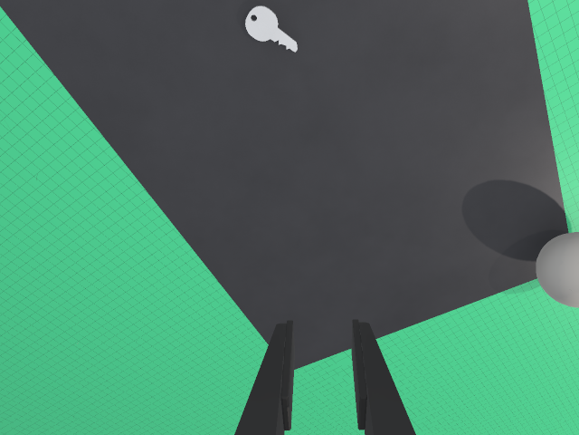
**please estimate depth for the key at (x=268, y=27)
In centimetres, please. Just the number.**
29.6

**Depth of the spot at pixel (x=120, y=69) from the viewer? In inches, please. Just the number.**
12.3

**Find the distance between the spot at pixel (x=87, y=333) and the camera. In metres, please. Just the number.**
0.446

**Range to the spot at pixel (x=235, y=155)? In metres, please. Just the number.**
0.348

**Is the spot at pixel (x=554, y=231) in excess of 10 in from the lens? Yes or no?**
Yes.

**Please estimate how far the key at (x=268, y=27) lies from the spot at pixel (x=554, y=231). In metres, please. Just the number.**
0.312

